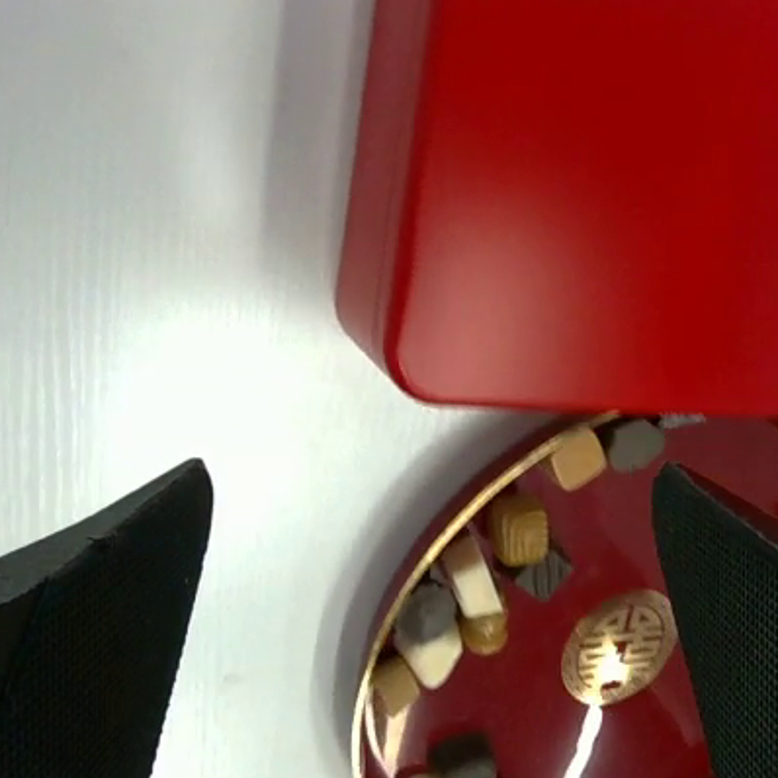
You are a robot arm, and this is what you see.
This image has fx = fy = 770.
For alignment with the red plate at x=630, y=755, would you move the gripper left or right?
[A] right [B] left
[A]
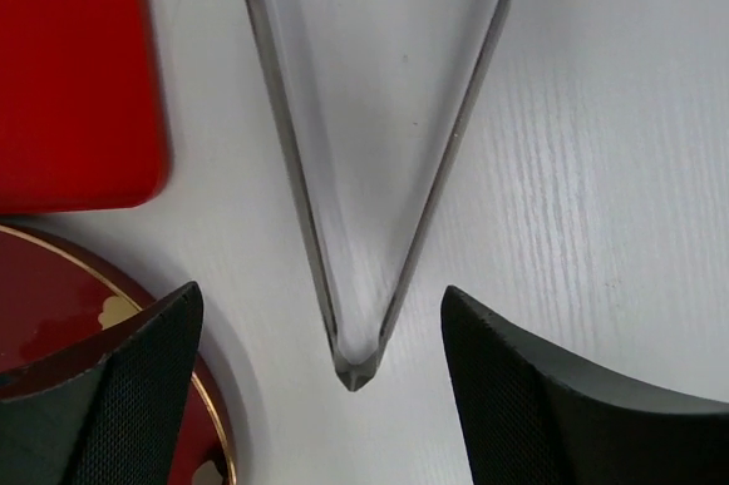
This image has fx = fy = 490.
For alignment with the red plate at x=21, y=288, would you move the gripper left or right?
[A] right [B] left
[B]
